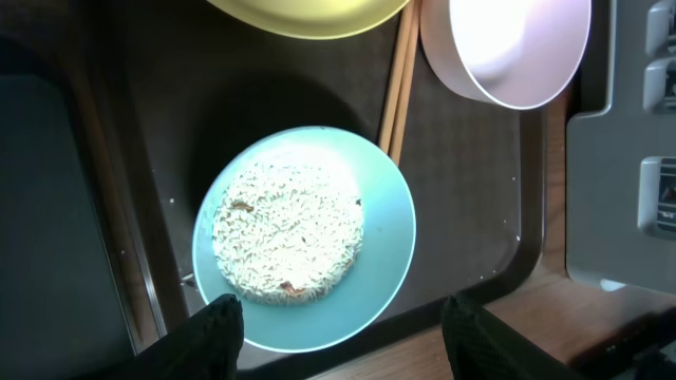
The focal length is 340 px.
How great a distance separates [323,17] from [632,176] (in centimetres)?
27.1

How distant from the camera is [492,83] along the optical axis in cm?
25.2

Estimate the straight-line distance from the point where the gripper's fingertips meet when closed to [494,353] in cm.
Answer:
4.2

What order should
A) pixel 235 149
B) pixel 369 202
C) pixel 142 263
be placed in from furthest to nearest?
1. pixel 369 202
2. pixel 235 149
3. pixel 142 263

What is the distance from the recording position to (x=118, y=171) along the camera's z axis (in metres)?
0.175

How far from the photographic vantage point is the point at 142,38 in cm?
17.4

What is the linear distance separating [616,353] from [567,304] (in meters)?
0.114

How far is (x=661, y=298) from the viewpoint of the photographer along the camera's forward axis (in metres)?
0.423

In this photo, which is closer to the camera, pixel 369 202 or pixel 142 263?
pixel 142 263

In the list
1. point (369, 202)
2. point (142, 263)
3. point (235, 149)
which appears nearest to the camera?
point (142, 263)

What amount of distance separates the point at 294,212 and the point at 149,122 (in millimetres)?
92

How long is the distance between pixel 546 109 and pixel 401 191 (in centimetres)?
17.6

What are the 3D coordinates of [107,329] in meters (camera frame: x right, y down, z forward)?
(-0.130, 0.077, 0.188)

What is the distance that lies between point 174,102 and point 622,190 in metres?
0.341

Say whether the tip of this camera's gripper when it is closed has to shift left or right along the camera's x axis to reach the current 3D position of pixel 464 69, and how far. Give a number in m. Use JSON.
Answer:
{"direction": "right", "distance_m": 0.072}

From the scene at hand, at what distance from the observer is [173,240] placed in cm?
19.5

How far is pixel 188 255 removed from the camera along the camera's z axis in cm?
19.9

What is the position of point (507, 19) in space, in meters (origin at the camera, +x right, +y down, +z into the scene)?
(0.126, -0.129, 0.256)

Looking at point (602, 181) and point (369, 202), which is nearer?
point (369, 202)

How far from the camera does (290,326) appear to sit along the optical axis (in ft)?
0.648

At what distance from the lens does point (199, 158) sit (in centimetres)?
19.3

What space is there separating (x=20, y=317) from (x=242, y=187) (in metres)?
0.128

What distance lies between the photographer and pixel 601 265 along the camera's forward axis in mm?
309

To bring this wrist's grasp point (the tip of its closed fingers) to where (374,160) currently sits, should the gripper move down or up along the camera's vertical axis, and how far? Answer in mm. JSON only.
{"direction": "up", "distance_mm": 50}

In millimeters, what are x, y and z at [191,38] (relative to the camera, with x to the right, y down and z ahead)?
(-80, -82, 182)

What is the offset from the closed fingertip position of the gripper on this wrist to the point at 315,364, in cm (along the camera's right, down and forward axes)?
(-1.7, 8.6, 14.1)

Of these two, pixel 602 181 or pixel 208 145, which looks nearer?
pixel 208 145
